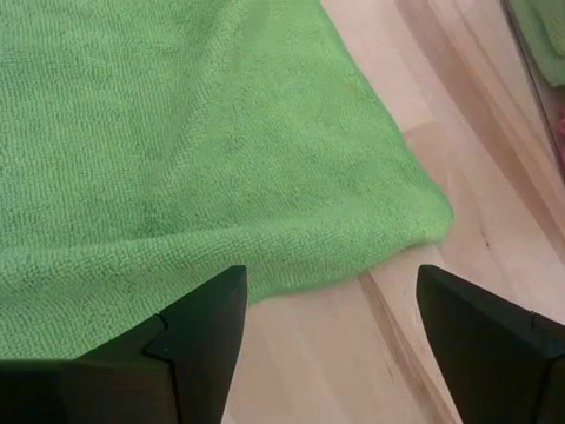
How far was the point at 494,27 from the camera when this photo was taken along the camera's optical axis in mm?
272

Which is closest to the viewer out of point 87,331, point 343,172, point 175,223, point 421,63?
point 87,331

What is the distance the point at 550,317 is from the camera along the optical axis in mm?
219

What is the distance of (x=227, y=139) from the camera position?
0.203m

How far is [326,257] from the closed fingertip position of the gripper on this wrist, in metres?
0.090

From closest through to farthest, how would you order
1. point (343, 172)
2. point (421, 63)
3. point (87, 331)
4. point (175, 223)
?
point (87, 331), point (175, 223), point (343, 172), point (421, 63)

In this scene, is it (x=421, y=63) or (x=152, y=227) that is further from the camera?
(x=421, y=63)

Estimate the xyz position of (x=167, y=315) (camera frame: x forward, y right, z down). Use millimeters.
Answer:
(75, -22, 20)

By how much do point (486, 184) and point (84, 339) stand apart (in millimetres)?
235

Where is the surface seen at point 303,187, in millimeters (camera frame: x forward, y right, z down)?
(206, 11, -13)

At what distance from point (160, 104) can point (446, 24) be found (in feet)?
0.667

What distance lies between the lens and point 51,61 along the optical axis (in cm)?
19.4

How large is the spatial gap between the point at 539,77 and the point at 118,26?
0.279 meters

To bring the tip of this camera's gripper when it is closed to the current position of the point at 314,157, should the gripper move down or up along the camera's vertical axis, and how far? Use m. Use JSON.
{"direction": "up", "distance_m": 0.049}

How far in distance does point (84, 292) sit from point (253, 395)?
88 mm

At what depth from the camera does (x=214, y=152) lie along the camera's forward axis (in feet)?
0.656

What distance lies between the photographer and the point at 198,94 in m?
0.206

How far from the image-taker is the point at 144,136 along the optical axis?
0.194 metres

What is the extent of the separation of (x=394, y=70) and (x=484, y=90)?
0.068m

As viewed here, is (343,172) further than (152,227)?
Yes

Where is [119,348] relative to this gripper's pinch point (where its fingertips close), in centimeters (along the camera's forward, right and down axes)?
(-4.6, -4.3, 0.3)

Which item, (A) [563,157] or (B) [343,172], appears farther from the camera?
(A) [563,157]

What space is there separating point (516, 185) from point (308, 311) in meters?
0.161

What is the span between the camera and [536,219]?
23.5 centimetres

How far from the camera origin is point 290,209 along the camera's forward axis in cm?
20.2

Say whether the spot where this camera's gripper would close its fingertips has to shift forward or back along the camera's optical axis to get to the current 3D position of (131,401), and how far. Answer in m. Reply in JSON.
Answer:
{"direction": "back", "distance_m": 0.060}

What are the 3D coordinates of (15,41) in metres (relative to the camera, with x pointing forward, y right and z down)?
(0.192, -0.130, -0.083)
